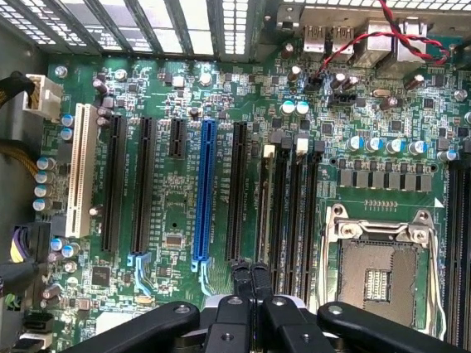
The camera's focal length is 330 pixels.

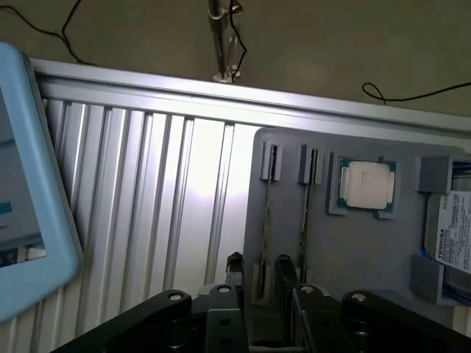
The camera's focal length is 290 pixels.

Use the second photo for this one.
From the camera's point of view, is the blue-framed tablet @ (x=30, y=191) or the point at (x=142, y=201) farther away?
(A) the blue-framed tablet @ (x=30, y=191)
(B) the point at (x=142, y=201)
(B)
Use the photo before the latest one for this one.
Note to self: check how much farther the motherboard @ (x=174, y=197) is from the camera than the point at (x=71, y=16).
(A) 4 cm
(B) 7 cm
(A)
